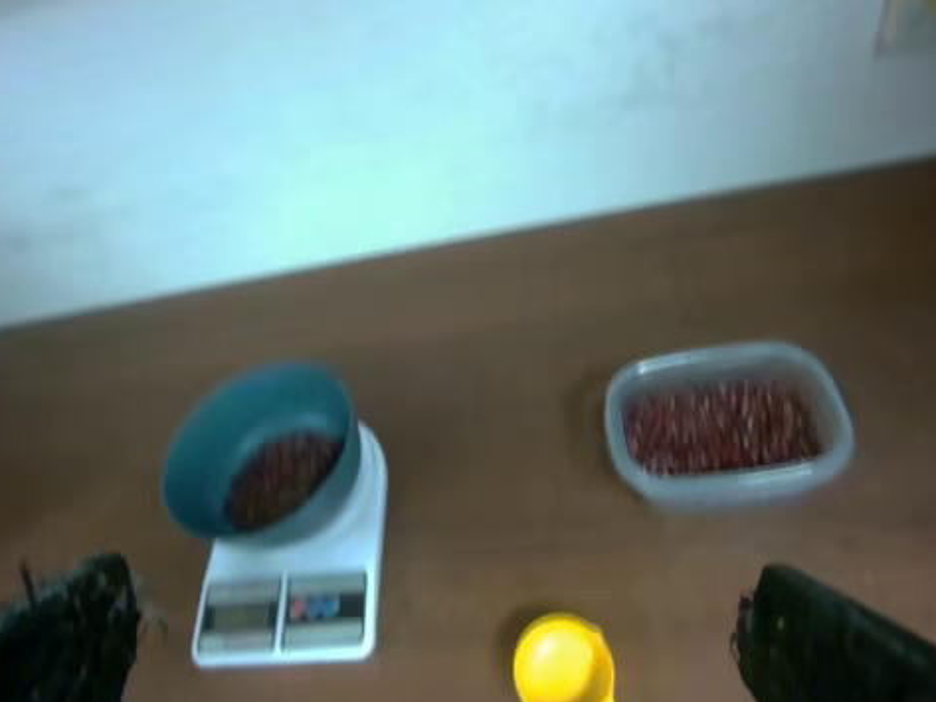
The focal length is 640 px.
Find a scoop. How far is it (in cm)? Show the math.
Pixel: (564, 671)
Opposite edges: (515, 662), (612, 662)
Size in the image = 612 − 515 = 97 px
True size ≈ 6.3 cm
Distance = focal length × true size ÷ size in the image = 640 × 6.3 ÷ 97 = 41.6 cm
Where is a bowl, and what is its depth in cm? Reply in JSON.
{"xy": [287, 398], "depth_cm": 58.9}
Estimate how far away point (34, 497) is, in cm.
68.9
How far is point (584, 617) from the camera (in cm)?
46.7
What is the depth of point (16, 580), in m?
0.622
